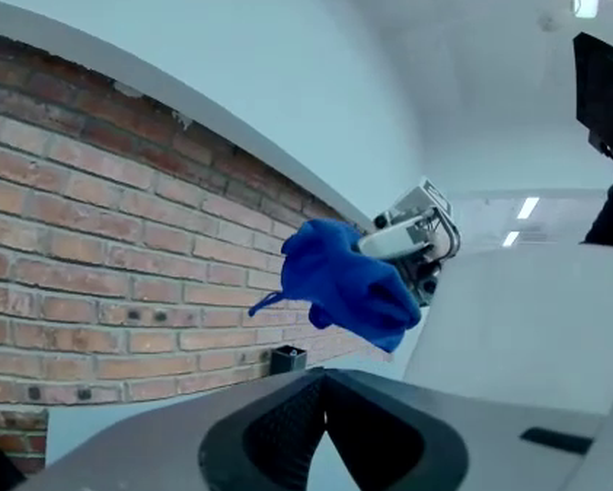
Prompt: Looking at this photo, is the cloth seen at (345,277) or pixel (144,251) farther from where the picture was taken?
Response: pixel (144,251)

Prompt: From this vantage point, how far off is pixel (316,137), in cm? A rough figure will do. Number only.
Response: 69

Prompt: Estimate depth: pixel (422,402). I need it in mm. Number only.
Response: 65

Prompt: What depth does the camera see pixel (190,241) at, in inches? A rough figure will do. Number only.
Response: 20

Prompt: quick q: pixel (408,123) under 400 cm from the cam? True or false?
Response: True.

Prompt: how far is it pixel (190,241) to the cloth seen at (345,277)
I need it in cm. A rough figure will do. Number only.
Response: 49

